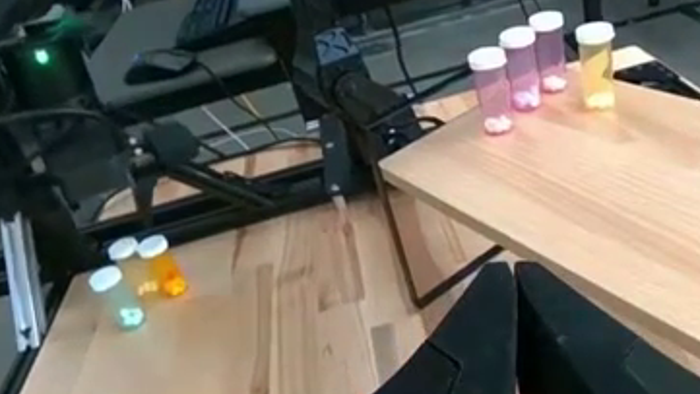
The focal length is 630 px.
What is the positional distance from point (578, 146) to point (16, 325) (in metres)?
0.561

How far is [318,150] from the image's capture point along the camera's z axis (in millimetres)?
841

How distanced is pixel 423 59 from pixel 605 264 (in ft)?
10.006

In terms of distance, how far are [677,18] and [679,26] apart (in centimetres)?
9.2

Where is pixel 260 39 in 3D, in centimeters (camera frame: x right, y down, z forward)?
(-14.6, -26.6, 109.9)

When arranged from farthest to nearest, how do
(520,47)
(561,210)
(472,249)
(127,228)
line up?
(127,228)
(472,249)
(520,47)
(561,210)

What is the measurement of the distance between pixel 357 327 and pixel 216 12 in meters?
0.815

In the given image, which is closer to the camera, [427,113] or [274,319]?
[274,319]

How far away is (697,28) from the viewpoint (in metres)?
2.703

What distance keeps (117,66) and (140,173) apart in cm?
58.6

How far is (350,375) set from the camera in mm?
508

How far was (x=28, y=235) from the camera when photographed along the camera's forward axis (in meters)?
0.703

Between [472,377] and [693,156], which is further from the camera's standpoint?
[693,156]

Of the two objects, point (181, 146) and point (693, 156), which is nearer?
point (693, 156)

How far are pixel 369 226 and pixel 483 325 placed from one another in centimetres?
59.2

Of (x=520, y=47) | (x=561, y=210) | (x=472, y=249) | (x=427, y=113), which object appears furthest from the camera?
(x=427, y=113)

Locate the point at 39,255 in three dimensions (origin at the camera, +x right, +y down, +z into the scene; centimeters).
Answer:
(-32.1, 6.1, 73.0)

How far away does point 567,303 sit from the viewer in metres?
0.084

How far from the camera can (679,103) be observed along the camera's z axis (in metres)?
0.423

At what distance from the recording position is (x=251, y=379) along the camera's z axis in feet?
1.766

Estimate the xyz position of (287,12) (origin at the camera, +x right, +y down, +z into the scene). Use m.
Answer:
(-0.092, -0.286, 0.998)

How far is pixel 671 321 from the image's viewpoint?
0.902 feet

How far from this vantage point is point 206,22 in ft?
3.769
